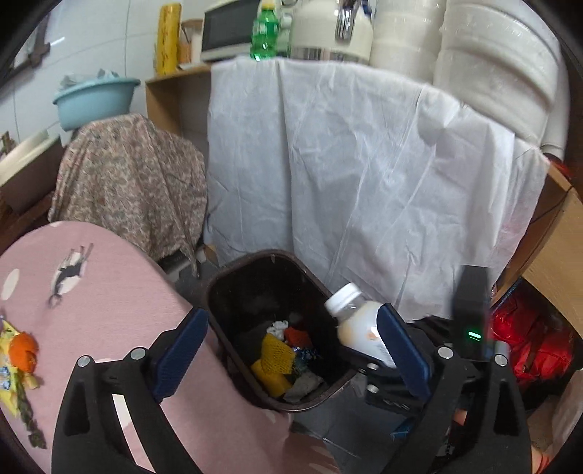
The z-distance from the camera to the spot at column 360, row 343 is 7.8 inches.
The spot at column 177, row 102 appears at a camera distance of 34.5 inches.
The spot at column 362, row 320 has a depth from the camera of 8.0 inches.
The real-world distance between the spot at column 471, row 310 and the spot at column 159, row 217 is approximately 33.8 inches.
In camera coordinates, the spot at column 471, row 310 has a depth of 4.4 inches.
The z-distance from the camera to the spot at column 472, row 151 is 8.2 inches.
